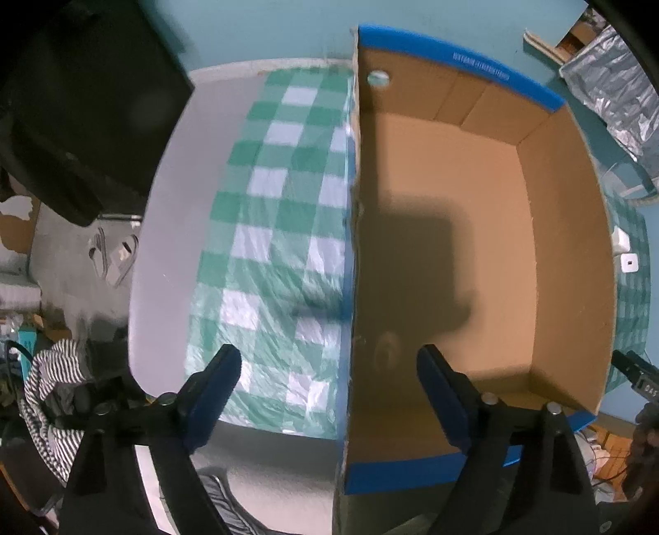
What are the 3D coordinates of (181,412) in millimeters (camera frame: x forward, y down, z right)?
(62, 43, -47)

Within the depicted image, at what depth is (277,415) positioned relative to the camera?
7.82 inches

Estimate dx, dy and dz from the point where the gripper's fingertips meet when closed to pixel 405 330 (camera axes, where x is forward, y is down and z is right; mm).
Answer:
(75, 11, 67)

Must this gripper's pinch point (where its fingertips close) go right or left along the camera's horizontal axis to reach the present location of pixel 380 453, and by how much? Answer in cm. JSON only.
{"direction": "right", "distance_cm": 3.2}

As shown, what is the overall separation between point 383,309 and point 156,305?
0.218 m

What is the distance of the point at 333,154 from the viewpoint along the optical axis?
0.742 ft

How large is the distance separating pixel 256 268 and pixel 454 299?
7.08 inches

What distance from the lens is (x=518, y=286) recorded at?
210 millimetres

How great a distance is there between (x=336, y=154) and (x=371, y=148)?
0.035 metres

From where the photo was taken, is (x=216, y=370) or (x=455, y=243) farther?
(x=455, y=243)

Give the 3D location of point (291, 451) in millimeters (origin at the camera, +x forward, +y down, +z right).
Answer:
(238, 200, -42)

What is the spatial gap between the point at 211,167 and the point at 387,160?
180 millimetres

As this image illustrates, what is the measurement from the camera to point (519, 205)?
0.218m

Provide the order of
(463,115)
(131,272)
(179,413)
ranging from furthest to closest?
(131,272)
(463,115)
(179,413)

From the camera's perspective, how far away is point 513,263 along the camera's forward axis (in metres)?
0.212

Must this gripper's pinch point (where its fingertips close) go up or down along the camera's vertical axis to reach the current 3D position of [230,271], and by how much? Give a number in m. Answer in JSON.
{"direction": "up", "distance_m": 0.040}

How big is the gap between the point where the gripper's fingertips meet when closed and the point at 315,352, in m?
0.082

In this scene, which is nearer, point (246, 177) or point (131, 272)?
point (246, 177)

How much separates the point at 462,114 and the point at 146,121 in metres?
0.760

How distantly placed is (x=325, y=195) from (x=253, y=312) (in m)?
0.122

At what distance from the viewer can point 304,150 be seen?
0.747ft

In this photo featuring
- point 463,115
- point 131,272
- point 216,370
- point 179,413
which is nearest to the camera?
point 179,413

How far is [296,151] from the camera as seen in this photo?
22.9cm

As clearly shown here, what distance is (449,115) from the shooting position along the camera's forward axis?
0.206 metres

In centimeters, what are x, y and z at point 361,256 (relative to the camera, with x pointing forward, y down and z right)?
(21.1, -1.7, 2.8)

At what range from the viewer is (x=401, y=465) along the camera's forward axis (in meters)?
0.108

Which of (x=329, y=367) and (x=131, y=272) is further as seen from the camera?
(x=131, y=272)
